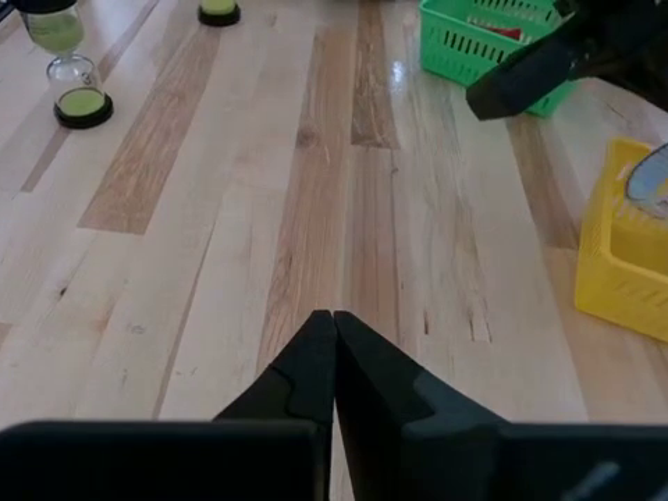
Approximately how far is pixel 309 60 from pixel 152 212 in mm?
233

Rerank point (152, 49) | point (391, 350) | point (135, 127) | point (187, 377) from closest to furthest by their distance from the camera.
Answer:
point (391, 350)
point (187, 377)
point (135, 127)
point (152, 49)

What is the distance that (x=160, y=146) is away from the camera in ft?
1.11

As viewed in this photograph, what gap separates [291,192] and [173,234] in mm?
88

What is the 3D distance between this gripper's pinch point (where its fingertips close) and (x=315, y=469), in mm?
73

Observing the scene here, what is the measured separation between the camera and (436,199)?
33.5 cm

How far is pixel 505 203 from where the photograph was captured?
1.119 ft

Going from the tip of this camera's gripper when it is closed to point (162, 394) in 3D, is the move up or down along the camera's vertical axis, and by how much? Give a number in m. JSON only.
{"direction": "down", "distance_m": 0.054}

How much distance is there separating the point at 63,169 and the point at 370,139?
0.23 m

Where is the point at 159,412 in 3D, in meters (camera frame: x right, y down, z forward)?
(-0.087, 0.081, 0.218)

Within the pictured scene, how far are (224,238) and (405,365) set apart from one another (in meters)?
0.23

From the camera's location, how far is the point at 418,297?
28.1 centimetres

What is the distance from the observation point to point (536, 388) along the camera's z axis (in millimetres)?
253

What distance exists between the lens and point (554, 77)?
0.21 meters

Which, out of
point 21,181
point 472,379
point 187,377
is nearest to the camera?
point 187,377

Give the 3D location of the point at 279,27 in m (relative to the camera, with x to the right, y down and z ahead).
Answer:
(-0.058, -0.235, 0.473)

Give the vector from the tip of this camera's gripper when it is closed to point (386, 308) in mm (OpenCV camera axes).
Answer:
(30, 15, 163)

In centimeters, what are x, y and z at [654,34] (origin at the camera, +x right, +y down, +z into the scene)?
(13.9, -9.4, 21.1)

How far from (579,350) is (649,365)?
3.8 centimetres

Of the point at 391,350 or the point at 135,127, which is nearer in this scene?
the point at 391,350

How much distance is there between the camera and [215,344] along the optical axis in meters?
0.24

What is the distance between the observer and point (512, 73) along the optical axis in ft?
0.71

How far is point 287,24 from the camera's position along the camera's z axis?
476 millimetres

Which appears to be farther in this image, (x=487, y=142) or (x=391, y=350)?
(x=487, y=142)

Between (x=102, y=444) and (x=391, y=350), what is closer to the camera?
(x=102, y=444)

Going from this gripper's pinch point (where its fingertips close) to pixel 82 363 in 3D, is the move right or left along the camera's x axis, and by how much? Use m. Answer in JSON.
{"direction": "left", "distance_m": 0.133}

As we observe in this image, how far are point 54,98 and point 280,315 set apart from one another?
0.25m
